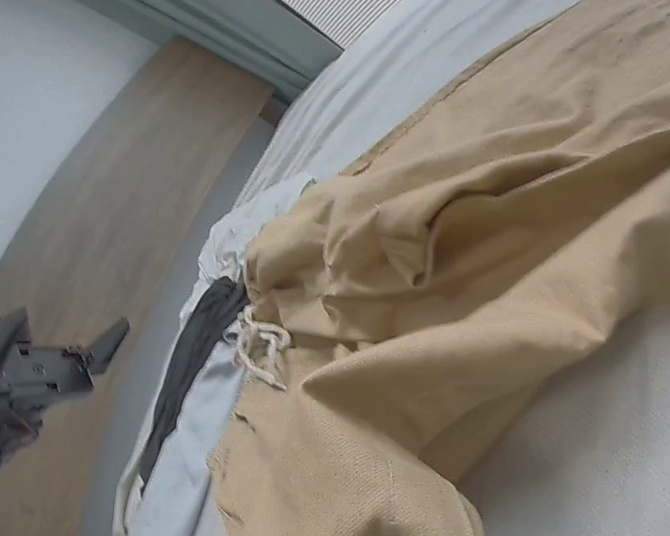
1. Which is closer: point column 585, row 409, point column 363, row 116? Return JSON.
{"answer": "point column 585, row 409"}
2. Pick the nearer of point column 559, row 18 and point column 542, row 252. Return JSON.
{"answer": "point column 542, row 252"}
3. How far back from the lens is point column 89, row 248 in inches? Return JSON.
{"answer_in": 40.9}
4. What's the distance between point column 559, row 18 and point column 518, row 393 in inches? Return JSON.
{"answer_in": 11.9}
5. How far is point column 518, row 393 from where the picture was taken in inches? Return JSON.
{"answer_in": 5.4}
